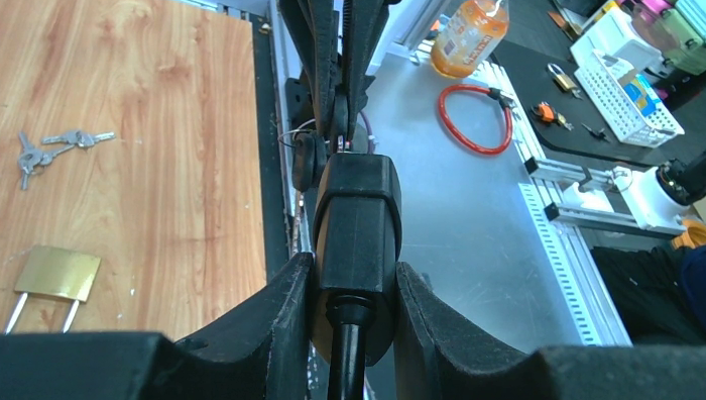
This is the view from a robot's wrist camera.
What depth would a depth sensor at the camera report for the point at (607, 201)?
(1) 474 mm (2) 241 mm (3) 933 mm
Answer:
3
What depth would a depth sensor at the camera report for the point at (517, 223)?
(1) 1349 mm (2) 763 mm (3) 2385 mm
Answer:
2
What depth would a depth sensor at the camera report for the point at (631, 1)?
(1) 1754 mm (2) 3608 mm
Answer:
2
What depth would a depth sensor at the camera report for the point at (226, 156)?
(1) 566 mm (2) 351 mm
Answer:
1
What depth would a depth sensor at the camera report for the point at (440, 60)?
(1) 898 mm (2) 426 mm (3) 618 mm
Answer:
1
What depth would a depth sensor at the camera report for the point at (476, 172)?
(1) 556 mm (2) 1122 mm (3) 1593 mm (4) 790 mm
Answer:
4
